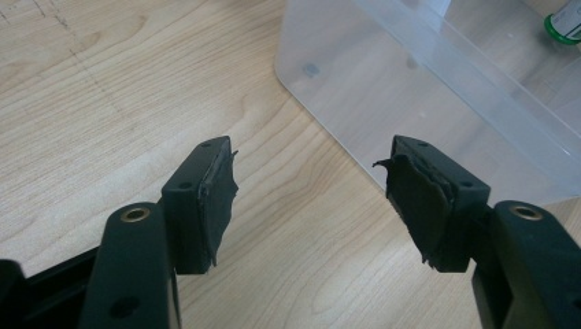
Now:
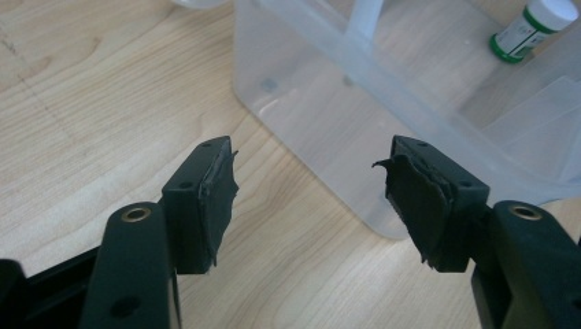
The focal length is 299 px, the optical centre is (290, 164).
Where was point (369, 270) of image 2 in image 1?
[408, 260]
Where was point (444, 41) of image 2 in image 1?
[487, 34]
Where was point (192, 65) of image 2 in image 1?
[235, 46]
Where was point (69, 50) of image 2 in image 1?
[117, 26]
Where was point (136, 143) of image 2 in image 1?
[181, 120]
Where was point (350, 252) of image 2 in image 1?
[389, 241]
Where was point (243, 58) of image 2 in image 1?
[292, 39]
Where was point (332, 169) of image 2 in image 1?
[376, 156]
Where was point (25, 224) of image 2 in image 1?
[78, 193]
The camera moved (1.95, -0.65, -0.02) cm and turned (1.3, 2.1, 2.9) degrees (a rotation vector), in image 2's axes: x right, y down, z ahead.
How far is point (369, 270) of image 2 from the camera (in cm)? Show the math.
In image 1: (408, 260)
Lens distortion: small
With the camera's turn undone = (408, 260) rotated by (-1.3, -2.1, -2.9) degrees = (401, 260)
Disparity in x = 401 − 369 = 32 px
Pixels from centre = 401 − 290 = 111 px
Depth = (focal length × move right − pixels from centre × move ahead) ÷ disparity = (299 × 1.95 − 111 × (-0.02)) ÷ 32 = (583.05 − (-2.22)) ÷ 32 = 585.27 ÷ 32 = 18.3 cm
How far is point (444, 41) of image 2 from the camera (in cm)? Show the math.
In image 1: (487, 34)
Lens distortion: small
With the camera's turn undone = (487, 34) rotated by (-1.3, -2.1, -2.9) degrees = (463, 36)
Disparity in x = 463 − 444 = 19 px
Pixels from centre = 463 − 290 = 173 px
Depth = (focal length × move right − pixels from centre × move ahead) ÷ disparity = (299 × 1.95 − 173 × (-0.02)) ÷ 19 = (583.05 − (-3.46)) ÷ 19 = 586.51 ÷ 19 = 30.9 cm
